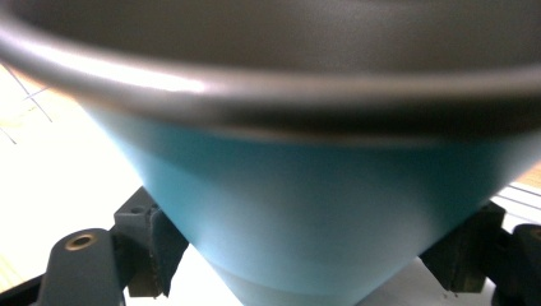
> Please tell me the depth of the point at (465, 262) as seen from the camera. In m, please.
0.069 meters, roughly.
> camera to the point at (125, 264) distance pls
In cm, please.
Around 6.5 centimeters.
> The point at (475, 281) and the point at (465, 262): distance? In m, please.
The distance is about 0.007 meters.
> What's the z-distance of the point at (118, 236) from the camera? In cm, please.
Somewhere near 6.6 centimeters.
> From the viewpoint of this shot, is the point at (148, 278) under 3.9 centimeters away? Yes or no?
No
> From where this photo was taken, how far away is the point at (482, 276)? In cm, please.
Somewhere near 7.1 centimeters.
